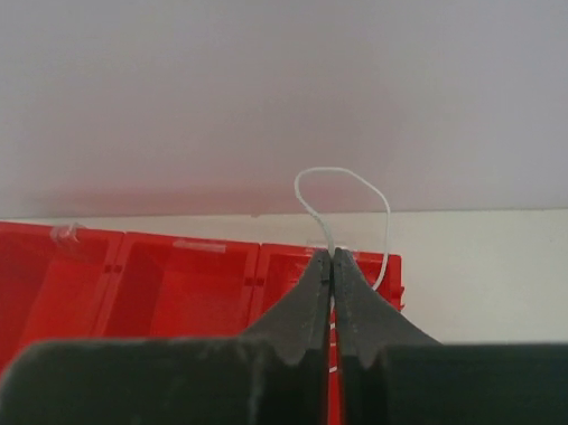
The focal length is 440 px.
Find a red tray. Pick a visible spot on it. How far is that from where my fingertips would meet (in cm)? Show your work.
Where the fingertips would meet: pixel (332, 260), depth ≈ 14.9 cm
Red tray: pixel (176, 286), depth ≈ 42.3 cm
Ahead = object depth - fingertip depth = 42.3 - 14.9 = 27.4 cm
Right of the fingertips ≈ -15.4 cm
Down from the fingertips ≈ 5.9 cm
Distance = sqrt(ahead^2 + right^2 + down^2) = sqrt(27.4^2 + (-15.4)^2 + 5.9^2) = 32.0 cm
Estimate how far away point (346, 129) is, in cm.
34.4
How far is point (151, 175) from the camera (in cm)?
40.0
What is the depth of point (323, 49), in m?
0.27
